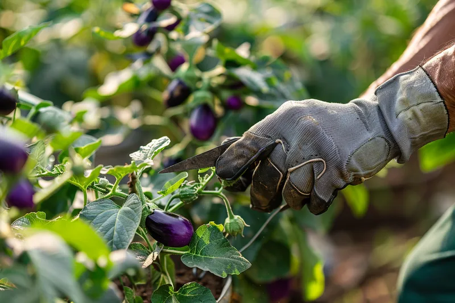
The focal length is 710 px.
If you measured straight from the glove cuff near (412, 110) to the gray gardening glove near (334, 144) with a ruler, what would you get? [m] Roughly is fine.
approx 0.10m

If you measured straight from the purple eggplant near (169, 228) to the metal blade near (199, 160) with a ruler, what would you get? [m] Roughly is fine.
approx 0.10m

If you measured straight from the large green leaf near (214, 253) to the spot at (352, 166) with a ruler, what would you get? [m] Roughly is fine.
approx 0.18m

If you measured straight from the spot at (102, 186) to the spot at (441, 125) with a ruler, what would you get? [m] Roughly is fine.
approx 0.37m

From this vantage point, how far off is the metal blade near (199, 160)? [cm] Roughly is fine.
Depth: 73cm.

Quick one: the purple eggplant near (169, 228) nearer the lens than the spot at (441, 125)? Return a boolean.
True

